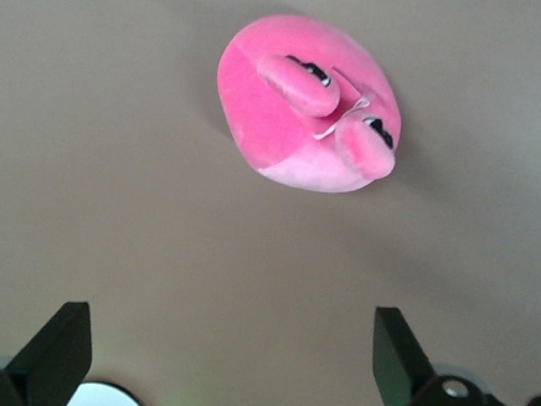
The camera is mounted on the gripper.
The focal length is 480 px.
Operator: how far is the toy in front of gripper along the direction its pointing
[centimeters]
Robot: 17.5 centimetres
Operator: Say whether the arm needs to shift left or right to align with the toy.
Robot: right
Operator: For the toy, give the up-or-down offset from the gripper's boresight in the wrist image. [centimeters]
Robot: up 8.5 centimetres
